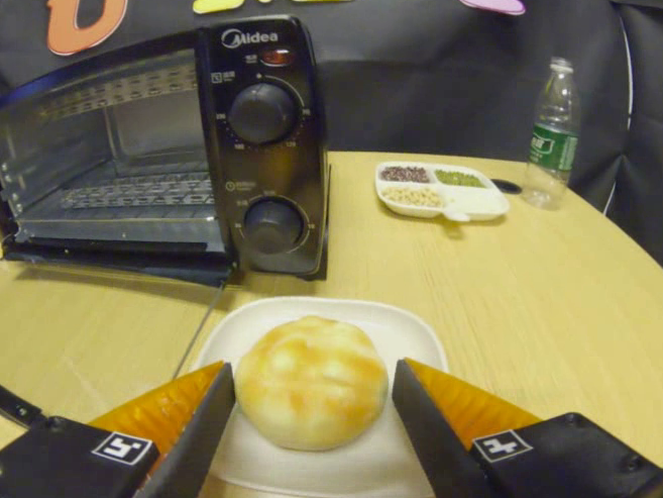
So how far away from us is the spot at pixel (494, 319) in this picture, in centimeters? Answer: Roughly 19.9 centimeters from the viewpoint.
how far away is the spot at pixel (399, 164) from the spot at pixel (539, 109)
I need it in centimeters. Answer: Looks like 21.3 centimeters.
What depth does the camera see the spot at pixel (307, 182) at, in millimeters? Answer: About 186 millimeters from the camera.
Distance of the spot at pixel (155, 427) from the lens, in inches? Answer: Depth: 3.2 inches.
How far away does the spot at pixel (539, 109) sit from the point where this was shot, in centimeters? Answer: That's 29.4 centimeters.
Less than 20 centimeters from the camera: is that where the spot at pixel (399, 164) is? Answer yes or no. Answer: No
